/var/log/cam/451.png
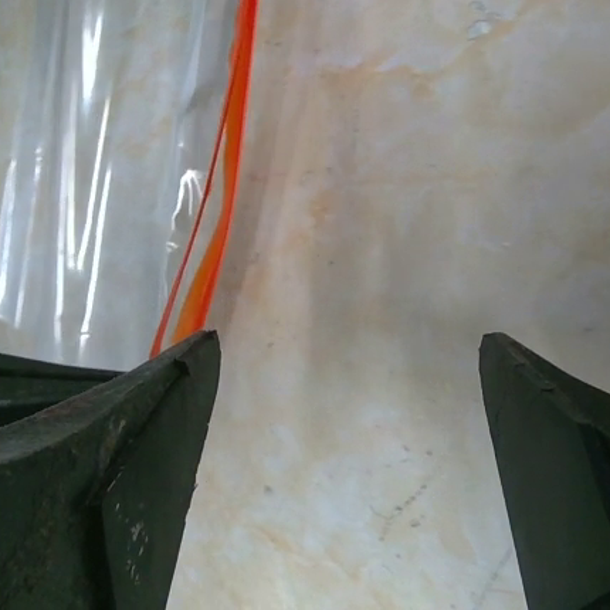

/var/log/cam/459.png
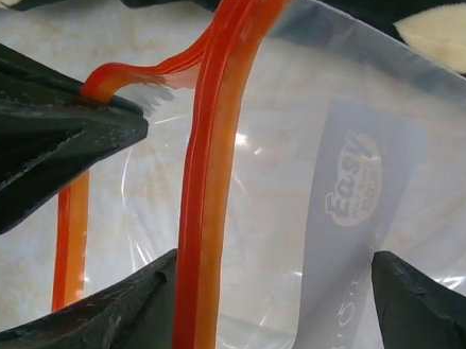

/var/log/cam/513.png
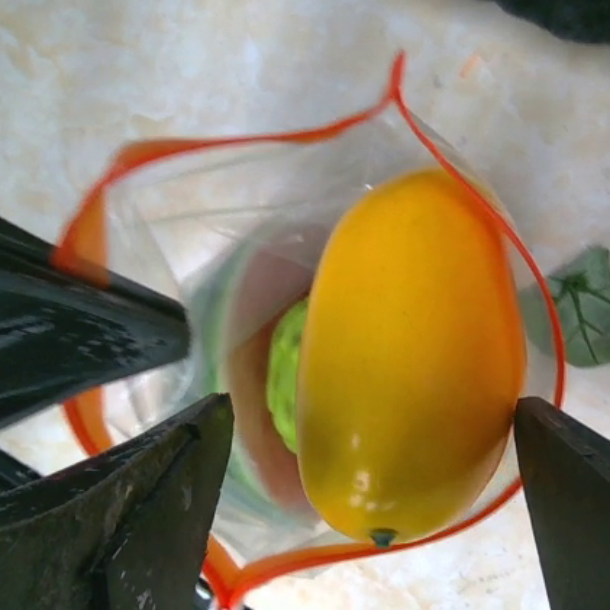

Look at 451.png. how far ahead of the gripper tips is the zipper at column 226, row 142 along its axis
Approximately 12.6 centimeters.
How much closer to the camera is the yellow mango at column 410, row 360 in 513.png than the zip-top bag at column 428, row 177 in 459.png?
18.5 centimeters.
